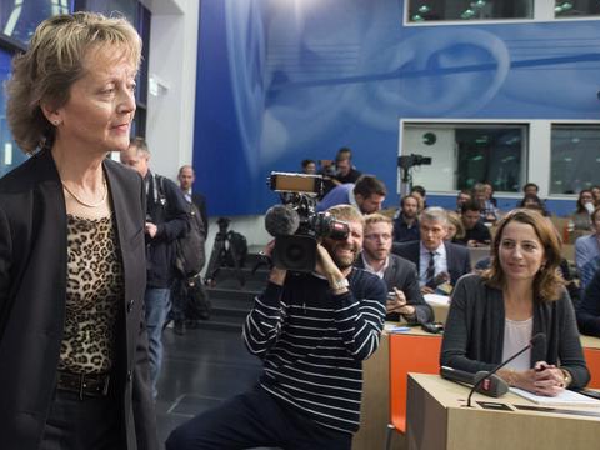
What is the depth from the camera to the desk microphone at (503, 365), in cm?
171.3
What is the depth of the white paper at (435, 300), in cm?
352.8
